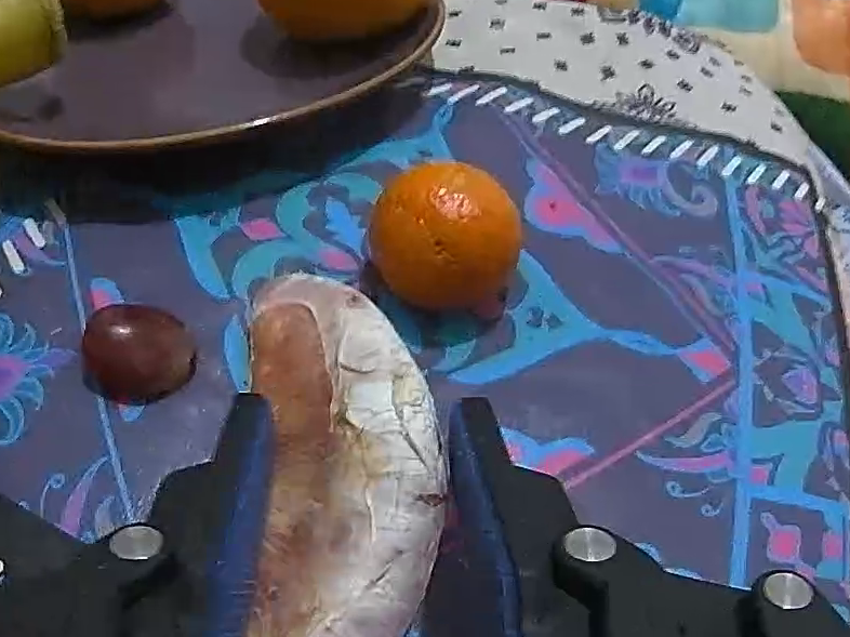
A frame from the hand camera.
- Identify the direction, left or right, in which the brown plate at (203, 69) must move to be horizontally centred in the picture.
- Right
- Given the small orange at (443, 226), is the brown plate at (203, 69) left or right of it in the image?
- Left
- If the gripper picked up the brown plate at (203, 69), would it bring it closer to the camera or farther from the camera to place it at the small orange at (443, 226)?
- Closer
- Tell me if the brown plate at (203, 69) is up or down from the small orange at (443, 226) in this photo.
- Up
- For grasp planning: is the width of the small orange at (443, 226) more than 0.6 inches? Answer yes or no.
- Yes
